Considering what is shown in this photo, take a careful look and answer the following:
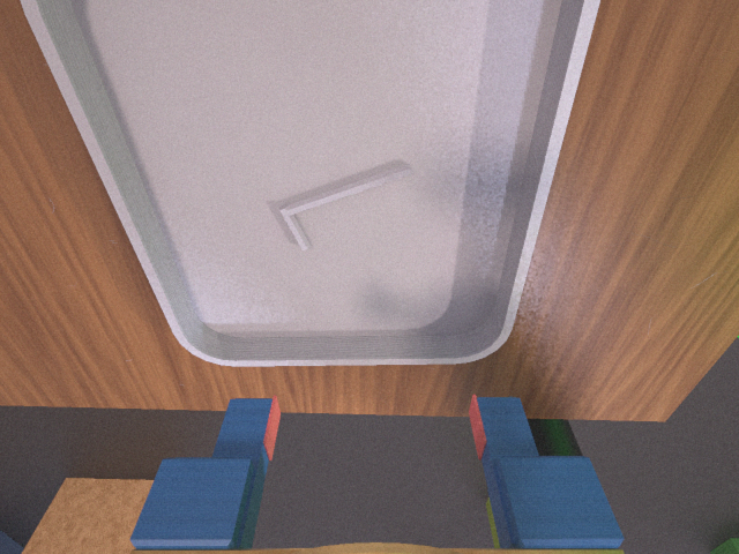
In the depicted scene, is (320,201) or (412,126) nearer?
(412,126)

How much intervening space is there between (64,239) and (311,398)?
0.789 feet

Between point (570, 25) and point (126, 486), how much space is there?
7.866ft

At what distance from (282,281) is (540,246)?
0.186 metres

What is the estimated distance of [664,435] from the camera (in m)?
1.681

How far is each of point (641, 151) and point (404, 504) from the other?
2.241m

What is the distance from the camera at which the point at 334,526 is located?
7.487 ft

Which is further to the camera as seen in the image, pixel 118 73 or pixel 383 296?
pixel 383 296

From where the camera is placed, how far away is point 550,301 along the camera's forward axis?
1.037 ft

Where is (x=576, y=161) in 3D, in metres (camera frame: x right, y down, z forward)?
(0.125, -0.070, 0.246)

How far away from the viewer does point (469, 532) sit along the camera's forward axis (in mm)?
2317

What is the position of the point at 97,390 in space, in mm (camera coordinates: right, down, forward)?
(-261, 109, 391)

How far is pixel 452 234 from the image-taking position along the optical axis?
0.904 ft

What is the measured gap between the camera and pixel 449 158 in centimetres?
24.3

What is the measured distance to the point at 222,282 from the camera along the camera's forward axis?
11.92 inches

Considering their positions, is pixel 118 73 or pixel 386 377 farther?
pixel 386 377

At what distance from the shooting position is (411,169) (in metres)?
0.247
